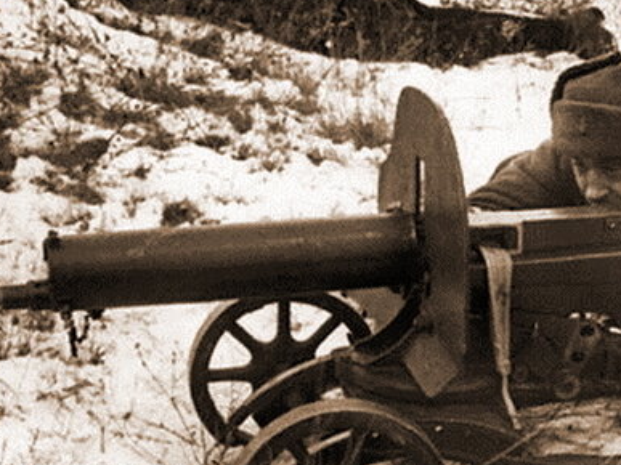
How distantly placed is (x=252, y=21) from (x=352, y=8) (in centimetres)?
56

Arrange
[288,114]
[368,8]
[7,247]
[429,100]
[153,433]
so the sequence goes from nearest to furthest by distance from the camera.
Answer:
1. [429,100]
2. [153,433]
3. [7,247]
4. [288,114]
5. [368,8]

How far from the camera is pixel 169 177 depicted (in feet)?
18.5

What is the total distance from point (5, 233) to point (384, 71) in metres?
2.63

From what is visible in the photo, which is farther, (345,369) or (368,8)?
(368,8)

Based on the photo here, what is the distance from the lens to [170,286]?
10.7 feet

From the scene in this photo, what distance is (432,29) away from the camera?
7400mm

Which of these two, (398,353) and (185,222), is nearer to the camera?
(398,353)

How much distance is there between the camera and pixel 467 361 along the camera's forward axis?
3.55 meters

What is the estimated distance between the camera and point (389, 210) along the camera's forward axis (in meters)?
3.57

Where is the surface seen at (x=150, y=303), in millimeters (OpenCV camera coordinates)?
(-389, 172, 3276)

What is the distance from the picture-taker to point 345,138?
6.11 metres

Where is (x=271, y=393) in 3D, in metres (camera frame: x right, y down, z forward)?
(-0.10, 0.42, 3.57)

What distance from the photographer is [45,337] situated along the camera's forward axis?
4508 millimetres

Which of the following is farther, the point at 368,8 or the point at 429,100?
the point at 368,8

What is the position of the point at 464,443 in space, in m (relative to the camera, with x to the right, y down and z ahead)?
(0.39, 0.53, 3.45)

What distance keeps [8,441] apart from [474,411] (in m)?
1.40

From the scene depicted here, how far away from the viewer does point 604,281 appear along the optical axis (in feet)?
11.1

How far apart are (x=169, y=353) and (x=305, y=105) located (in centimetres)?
222

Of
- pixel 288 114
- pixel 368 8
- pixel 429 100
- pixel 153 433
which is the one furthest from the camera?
pixel 368 8

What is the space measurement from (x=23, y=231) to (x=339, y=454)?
2.18 metres

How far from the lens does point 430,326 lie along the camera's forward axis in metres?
3.37

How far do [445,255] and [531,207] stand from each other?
100 centimetres
